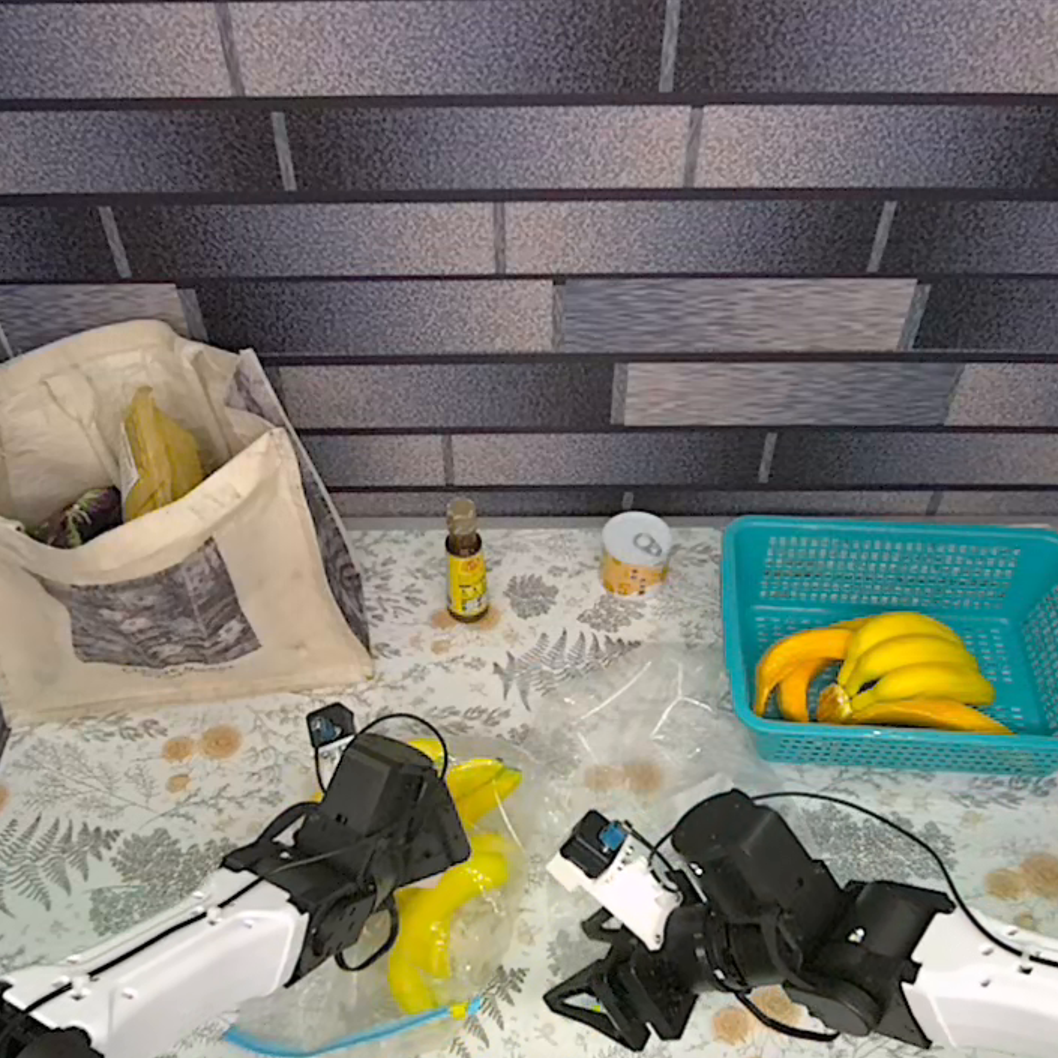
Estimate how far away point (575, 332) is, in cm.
109.0
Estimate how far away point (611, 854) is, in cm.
71.1
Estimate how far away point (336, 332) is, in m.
1.086
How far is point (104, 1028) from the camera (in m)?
0.478
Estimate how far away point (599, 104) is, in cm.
91.9
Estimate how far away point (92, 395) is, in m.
1.028
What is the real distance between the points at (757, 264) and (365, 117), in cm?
38.3
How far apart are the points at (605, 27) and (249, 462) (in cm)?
45.0
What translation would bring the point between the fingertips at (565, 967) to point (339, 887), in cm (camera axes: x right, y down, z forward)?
-14.0, -9.3, -14.1
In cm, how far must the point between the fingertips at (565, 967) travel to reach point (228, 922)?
29.8
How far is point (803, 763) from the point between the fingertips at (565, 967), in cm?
34.4
